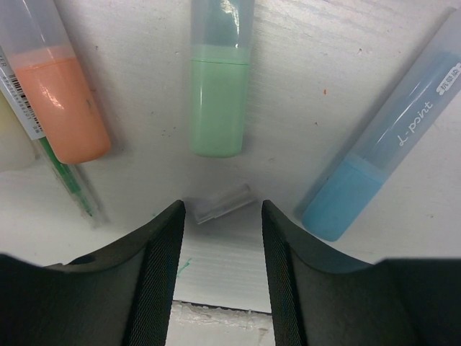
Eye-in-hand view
1. Is the gripper's aim off the thin green pen at (68, 181) by no more than 0.04 m?
Nope.
2. How far laterally do the gripper fingers have to travel to be aligned with the orange marker stick at (68, 108)?
I'd say 0.058 m left.
